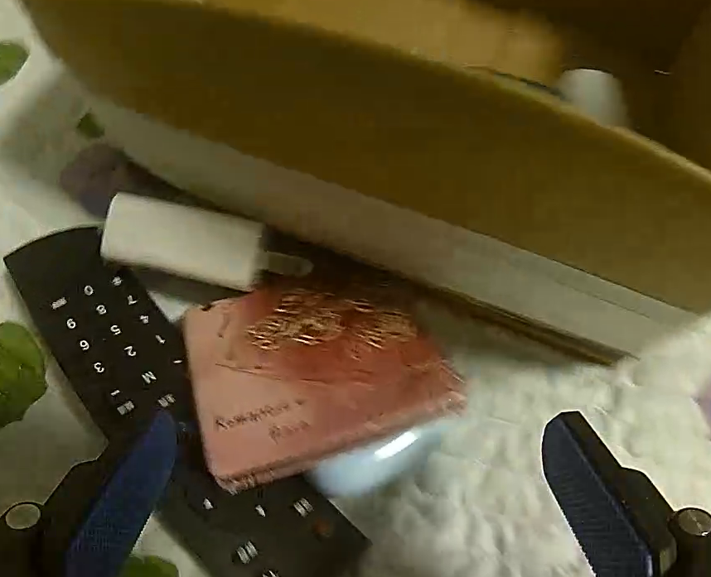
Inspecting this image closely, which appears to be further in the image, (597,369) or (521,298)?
(597,369)

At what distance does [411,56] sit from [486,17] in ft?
0.631

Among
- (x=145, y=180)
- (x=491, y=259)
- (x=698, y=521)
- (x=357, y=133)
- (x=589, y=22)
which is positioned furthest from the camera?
(x=589, y=22)

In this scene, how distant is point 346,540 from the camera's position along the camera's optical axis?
0.132 meters

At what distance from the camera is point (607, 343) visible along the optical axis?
146mm

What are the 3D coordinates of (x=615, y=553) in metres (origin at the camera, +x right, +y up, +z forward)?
(0.045, -0.046, 0.072)

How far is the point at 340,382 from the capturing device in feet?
0.450

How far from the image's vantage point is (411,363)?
0.141 meters

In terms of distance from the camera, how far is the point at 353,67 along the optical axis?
0.291 ft

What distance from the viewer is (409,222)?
0.419 ft

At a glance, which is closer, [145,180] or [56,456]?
[56,456]

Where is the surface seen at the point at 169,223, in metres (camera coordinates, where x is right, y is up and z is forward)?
(-0.058, 0.020, 0.152)

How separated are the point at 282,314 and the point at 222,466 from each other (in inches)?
2.04

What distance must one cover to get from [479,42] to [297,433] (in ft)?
0.662

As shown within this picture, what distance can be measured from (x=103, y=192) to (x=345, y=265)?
0.107 m

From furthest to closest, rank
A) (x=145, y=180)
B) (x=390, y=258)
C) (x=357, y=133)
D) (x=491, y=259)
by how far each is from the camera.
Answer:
(x=145, y=180) > (x=390, y=258) > (x=491, y=259) > (x=357, y=133)

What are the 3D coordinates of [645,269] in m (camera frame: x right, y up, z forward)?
(0.066, 0.004, 0.104)

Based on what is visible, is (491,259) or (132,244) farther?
(132,244)

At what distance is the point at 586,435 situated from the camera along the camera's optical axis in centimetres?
9.3

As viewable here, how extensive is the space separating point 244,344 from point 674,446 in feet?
0.485

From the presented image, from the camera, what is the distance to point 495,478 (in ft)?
0.483

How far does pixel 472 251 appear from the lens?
0.421 ft

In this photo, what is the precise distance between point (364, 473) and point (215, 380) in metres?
0.049
